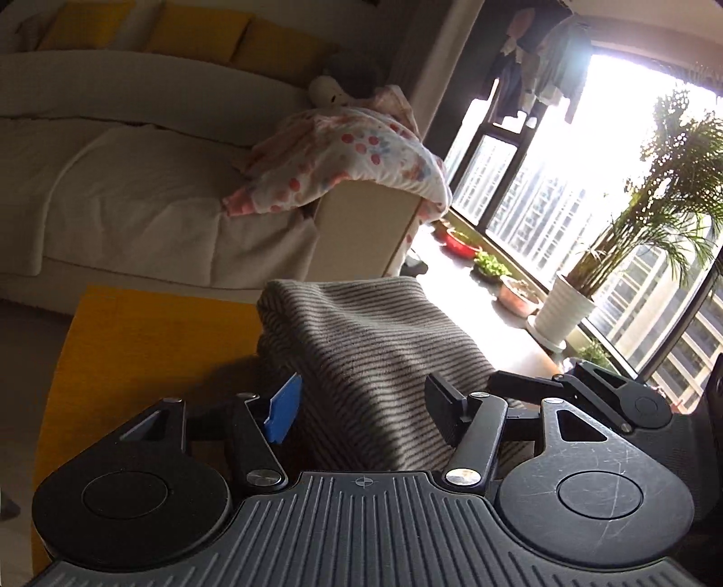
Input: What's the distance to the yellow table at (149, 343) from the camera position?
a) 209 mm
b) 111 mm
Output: a
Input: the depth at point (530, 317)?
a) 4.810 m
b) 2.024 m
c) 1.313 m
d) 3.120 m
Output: b
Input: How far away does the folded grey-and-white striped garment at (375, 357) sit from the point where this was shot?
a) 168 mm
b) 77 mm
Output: a
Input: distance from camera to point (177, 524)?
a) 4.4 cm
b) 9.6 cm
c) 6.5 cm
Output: a
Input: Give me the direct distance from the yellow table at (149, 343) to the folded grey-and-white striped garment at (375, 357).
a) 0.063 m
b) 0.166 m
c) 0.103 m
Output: b
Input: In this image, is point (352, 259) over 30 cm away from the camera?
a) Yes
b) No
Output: a
